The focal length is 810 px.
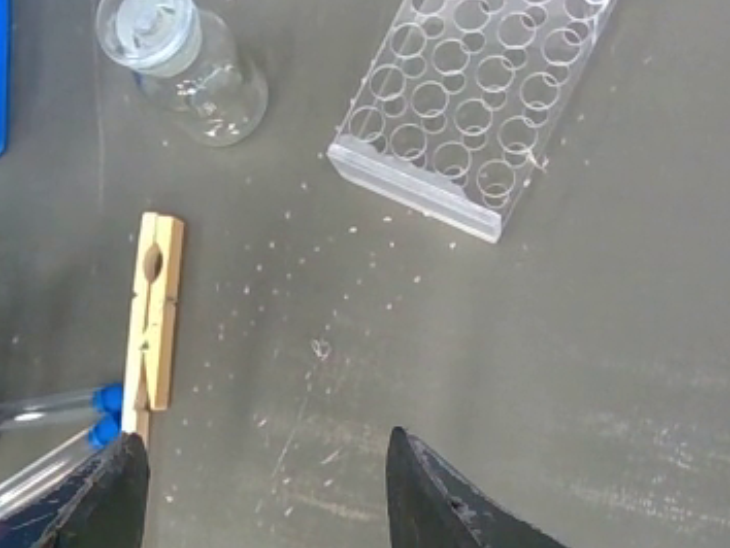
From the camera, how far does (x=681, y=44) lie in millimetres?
356

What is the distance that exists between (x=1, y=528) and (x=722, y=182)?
0.32m

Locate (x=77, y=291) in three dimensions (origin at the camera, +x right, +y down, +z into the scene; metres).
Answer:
(-0.140, 0.008, 0.383)

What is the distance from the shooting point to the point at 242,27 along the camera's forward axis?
389 millimetres

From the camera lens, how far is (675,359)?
0.34 m

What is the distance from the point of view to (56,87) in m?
0.40

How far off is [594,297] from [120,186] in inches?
8.80

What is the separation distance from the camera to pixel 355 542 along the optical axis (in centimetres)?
34.5

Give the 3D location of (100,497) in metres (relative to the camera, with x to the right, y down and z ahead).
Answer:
(-0.036, 0.030, 0.104)

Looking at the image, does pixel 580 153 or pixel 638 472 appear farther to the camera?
pixel 580 153

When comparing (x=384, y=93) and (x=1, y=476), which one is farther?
(x=1, y=476)

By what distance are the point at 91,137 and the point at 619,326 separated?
0.26 metres

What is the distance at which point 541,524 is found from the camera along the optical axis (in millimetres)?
335

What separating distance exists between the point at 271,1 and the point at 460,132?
122 mm

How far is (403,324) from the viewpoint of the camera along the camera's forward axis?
356 mm

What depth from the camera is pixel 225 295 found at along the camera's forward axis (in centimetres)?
37.1

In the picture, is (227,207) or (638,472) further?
(227,207)

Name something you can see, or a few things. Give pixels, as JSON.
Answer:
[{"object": "clear tube rack", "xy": [485, 46]}, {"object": "glass flask", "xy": [176, 46]}]
